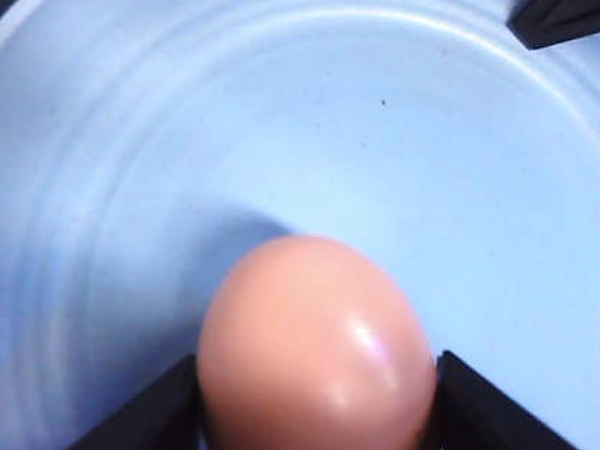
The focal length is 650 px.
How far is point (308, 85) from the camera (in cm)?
17.2
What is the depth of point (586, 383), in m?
0.17
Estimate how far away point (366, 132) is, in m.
0.17
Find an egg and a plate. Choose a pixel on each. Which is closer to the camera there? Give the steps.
Egg: pixel (315, 365), depth ≈ 9.9 cm
Plate: pixel (276, 55), depth ≈ 16.9 cm
Compare the depths: 9.9 < 16.9
Closer to the camera: egg
